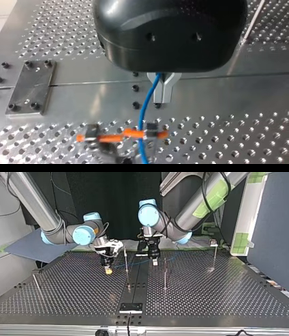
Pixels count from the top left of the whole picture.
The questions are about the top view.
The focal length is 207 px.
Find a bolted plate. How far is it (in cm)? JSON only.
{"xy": [30, 87], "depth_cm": 31.0}
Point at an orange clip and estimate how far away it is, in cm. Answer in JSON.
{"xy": [112, 137], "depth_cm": 9.6}
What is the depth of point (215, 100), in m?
0.298
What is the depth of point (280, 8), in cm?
42.5
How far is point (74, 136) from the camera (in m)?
0.269
